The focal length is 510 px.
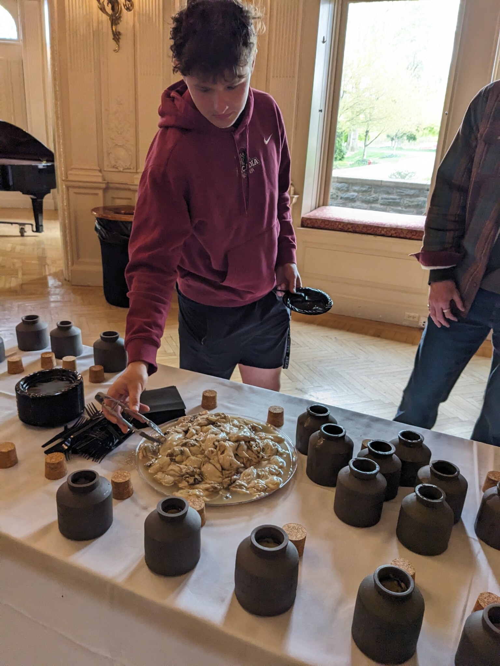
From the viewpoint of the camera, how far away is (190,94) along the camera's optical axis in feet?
3.81

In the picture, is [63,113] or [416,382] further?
[63,113]

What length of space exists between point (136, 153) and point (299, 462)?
377cm

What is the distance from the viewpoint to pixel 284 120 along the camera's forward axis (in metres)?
3.89

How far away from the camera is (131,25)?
395 centimetres

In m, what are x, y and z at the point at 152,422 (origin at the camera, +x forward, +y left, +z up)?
(1.20, 0.23, -0.21)

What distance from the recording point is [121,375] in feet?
3.59

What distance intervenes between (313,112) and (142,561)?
3.74 metres

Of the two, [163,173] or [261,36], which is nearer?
[163,173]

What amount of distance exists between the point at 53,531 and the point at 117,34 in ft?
13.6

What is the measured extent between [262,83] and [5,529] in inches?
147

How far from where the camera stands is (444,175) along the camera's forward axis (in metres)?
1.51

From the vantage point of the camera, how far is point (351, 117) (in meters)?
4.23

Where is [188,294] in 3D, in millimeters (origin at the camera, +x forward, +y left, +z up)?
(1522, 184, 116)

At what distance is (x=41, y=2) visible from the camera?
6879 millimetres

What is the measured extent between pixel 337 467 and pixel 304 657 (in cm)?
40

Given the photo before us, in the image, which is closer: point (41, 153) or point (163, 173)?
point (163, 173)

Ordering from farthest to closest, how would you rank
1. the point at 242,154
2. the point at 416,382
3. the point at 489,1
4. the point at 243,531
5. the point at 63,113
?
the point at 63,113, the point at 489,1, the point at 416,382, the point at 242,154, the point at 243,531

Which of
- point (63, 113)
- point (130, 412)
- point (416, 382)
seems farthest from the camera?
point (63, 113)

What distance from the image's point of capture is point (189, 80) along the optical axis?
1076 mm

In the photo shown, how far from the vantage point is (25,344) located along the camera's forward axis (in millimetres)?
1593

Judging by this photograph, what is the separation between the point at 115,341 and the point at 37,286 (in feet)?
11.2

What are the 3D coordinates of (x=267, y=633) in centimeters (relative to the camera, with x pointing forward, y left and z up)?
(73, -3, -44)
